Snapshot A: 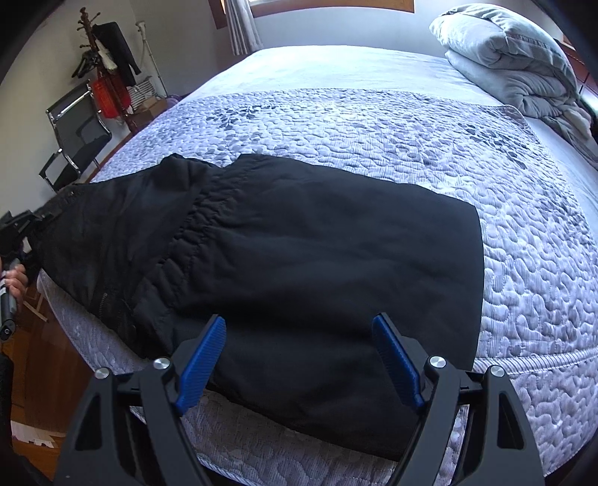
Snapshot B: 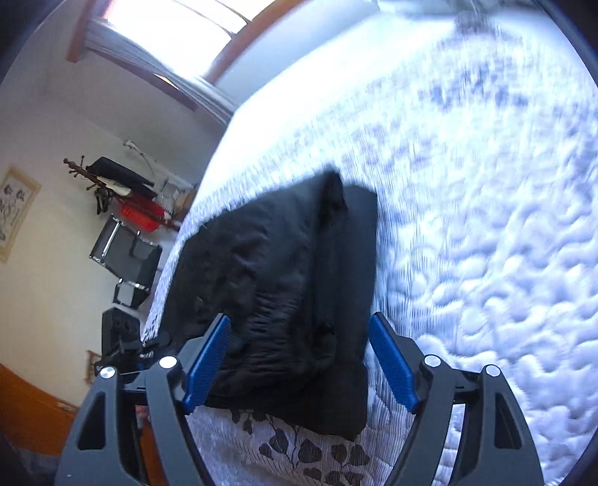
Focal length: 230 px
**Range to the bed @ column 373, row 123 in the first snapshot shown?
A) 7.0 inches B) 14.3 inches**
B)

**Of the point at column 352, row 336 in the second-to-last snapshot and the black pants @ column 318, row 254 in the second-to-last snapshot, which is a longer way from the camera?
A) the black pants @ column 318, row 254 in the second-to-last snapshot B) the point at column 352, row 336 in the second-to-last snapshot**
A)

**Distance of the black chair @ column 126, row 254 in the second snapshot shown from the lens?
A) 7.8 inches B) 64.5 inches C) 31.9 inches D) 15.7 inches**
B)

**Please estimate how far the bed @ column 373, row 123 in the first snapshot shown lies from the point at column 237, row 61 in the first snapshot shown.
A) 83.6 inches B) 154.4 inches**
A)

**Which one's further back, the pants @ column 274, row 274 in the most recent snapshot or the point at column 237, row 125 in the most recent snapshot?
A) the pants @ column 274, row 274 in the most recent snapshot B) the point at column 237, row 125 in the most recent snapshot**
B)

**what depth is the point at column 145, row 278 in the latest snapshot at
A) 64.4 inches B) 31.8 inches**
A)

